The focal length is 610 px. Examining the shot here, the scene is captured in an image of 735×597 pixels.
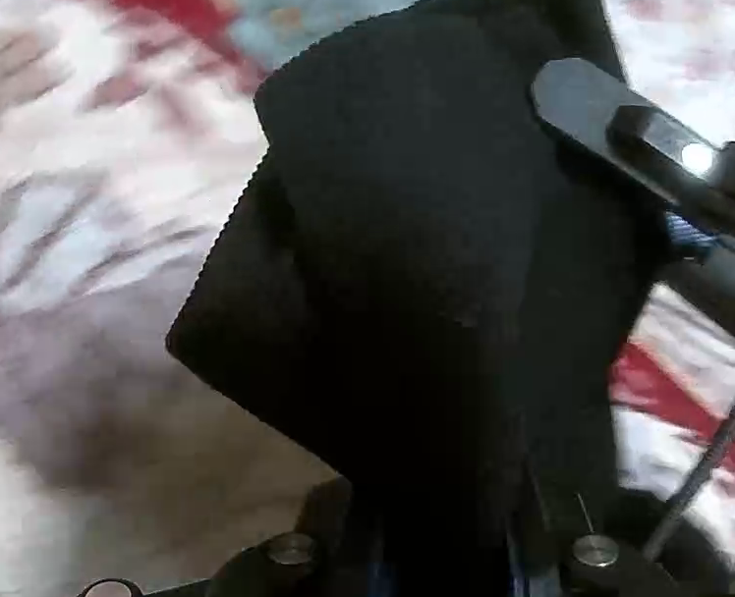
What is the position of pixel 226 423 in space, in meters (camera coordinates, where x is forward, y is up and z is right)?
(0.203, -0.043, -0.049)

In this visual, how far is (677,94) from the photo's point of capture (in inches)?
18.17

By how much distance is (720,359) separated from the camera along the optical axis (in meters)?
0.519

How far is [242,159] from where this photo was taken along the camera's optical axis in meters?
0.300

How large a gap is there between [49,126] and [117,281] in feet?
0.303

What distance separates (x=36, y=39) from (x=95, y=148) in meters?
0.094

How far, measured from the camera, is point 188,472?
7.28 inches

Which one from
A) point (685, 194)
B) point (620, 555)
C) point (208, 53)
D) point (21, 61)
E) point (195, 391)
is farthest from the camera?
point (208, 53)

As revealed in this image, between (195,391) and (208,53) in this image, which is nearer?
(195,391)

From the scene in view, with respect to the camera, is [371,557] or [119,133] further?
[119,133]

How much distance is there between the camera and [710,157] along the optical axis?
0.326 feet

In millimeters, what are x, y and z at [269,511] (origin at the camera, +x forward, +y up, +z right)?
(196, -72, -34)

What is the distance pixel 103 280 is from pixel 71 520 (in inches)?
3.46

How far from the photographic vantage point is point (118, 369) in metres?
0.188

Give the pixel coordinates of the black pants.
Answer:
(437, 281)

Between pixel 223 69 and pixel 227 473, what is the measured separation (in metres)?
0.265

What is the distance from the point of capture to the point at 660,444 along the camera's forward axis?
387 mm

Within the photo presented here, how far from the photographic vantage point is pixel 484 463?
8.4cm
